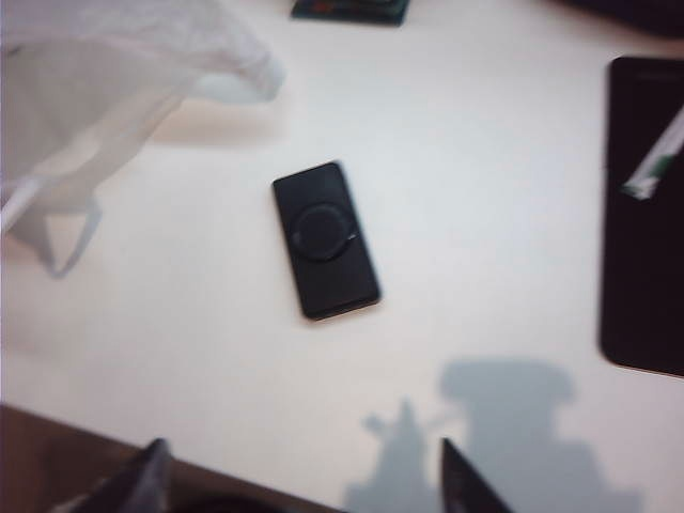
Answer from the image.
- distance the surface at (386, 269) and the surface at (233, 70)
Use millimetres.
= 230
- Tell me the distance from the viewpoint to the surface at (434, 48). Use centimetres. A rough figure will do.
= 50
